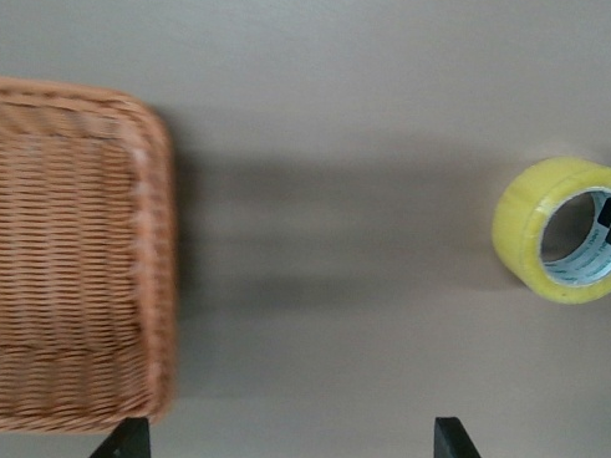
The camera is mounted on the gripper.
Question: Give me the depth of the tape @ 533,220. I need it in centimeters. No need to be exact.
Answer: 35 centimeters

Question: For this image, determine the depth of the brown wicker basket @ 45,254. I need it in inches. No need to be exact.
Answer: 14 inches

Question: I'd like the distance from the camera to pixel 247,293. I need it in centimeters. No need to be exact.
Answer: 40 centimeters

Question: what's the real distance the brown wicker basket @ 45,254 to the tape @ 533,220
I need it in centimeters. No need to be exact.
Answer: 37 centimeters

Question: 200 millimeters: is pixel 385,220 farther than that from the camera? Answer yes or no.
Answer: yes

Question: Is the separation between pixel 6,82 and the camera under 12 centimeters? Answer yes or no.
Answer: no

